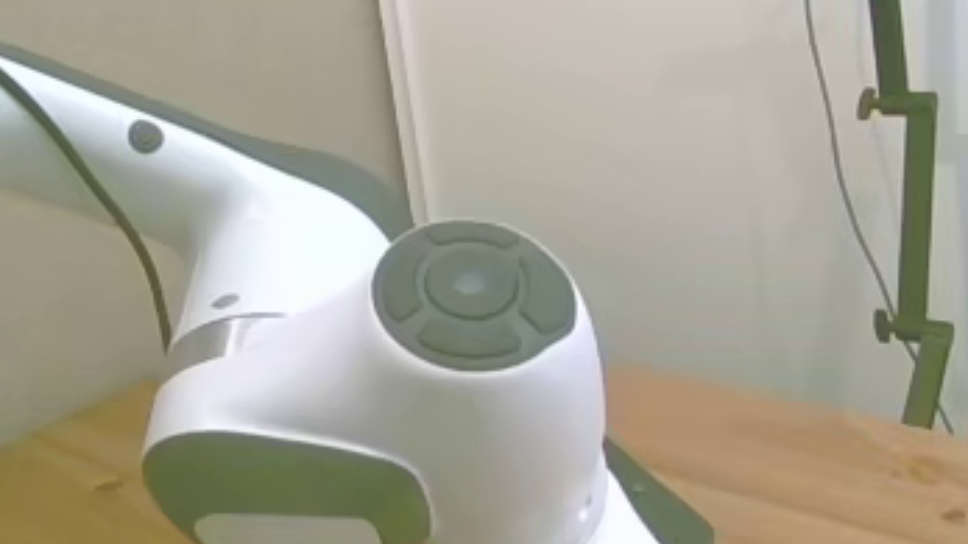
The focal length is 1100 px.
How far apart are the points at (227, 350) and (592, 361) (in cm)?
13.7
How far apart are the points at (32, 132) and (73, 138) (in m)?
0.02
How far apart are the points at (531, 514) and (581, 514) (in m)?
0.04
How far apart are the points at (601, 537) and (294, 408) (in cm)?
15.5
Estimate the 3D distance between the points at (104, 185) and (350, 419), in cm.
15.1
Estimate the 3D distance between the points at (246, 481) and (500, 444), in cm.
9.1
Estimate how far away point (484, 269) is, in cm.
38.8
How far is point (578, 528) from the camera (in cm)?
44.4
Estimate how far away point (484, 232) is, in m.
0.40
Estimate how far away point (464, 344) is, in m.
0.37
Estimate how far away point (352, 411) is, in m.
0.38
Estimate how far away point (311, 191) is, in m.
0.47
